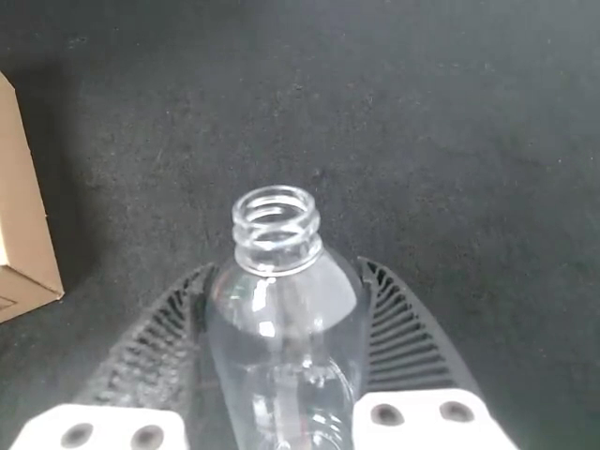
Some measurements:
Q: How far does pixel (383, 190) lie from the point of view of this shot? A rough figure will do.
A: 25 cm
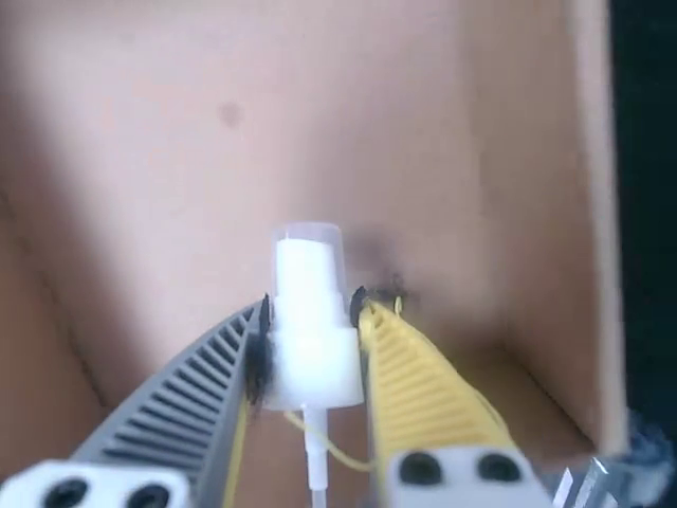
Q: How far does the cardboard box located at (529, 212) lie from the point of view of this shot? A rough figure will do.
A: 13 cm
